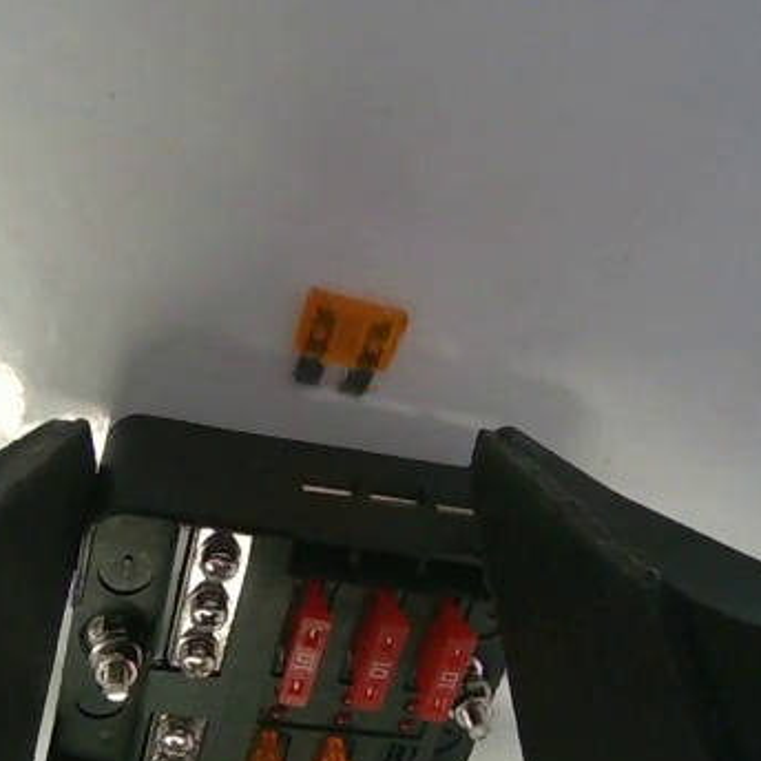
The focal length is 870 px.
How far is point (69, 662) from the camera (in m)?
0.148
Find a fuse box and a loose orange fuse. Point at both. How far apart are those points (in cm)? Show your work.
Fuse box: at (293, 651), depth ≈ 14.8 cm
Loose orange fuse: at (352, 335), depth ≈ 15.8 cm
Difference across the image ≈ 5.5 cm
Depth difference = 15.8 − 14.8 = 1.0 cm
Distance = √(difference across the image² + depth difference²) = √(5.5² + 1.0²) = 5.6 cm
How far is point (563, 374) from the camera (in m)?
0.167
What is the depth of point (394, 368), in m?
0.164
